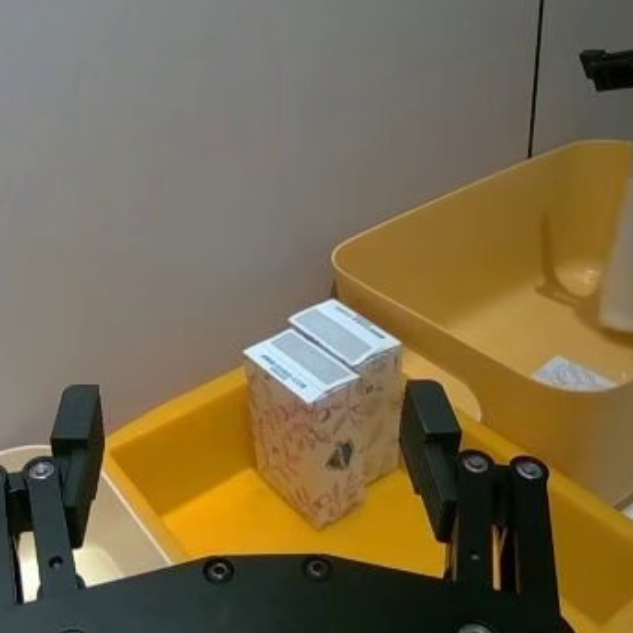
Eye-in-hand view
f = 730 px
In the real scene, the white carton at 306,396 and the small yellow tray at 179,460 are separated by 104 mm, point to point.
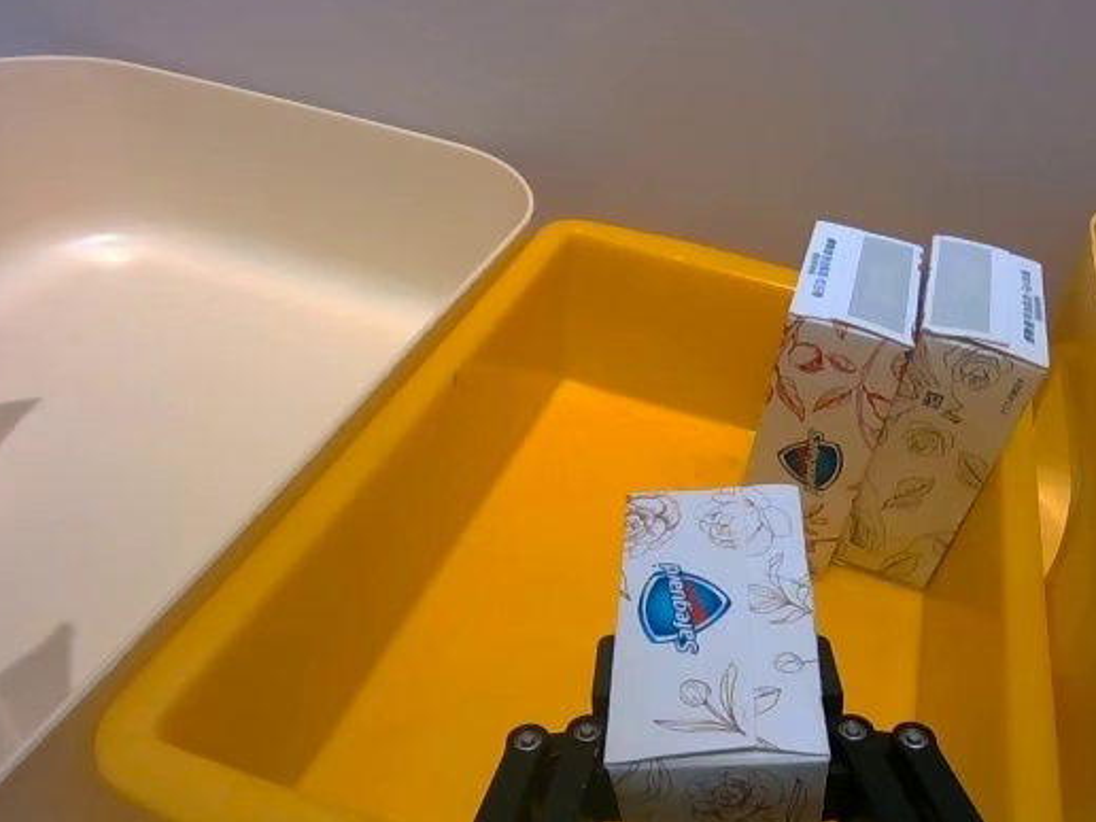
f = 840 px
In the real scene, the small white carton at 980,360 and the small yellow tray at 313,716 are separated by 201 mm, point to point.
